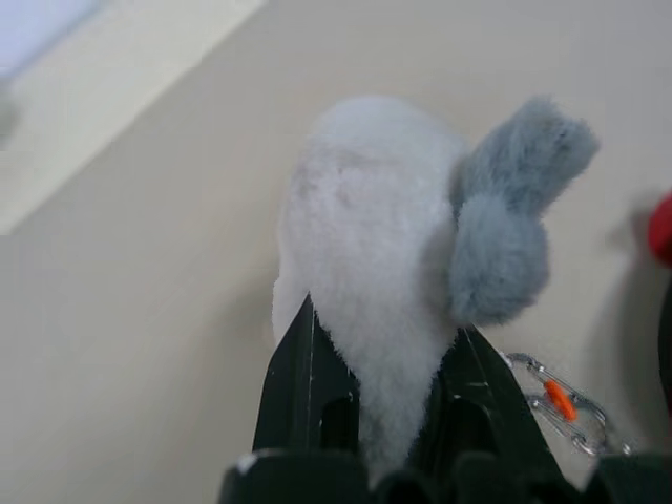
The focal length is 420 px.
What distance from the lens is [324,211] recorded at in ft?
0.251

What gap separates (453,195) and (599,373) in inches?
4.03

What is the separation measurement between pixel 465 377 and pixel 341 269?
0.026 meters

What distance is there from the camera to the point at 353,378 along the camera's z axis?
0.063 meters

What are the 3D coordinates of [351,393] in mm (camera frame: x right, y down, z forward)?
(2, 20, 60)

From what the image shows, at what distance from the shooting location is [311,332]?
0.068m

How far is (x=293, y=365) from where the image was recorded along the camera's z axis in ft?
0.209

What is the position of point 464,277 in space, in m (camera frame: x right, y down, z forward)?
(0.019, 0.004, 0.063)

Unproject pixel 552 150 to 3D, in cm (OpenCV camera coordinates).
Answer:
(3.3, -1.6, 6.2)

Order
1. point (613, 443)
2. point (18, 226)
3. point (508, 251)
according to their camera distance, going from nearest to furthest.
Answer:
point (508, 251) < point (613, 443) < point (18, 226)

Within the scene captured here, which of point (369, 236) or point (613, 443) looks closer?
point (369, 236)

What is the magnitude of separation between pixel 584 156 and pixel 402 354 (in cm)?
4.1

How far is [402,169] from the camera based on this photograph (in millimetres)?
76

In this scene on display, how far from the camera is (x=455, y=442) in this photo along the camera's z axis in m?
0.062

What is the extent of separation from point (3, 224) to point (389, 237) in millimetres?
294

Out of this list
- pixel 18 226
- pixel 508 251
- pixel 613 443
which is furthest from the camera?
pixel 18 226

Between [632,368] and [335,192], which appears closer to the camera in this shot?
[335,192]

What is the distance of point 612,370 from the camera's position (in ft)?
0.436

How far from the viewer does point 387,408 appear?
6.4 centimetres

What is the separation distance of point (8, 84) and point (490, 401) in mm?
484

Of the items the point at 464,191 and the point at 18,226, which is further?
the point at 18,226

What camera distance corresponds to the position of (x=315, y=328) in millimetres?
69

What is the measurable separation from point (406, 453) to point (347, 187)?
0.046m
